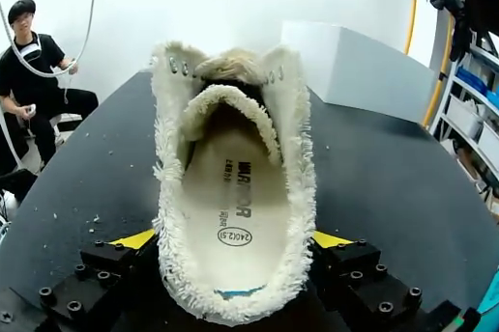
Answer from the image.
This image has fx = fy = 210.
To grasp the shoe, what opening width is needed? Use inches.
~2.8 inches
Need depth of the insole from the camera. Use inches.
~4.3 inches
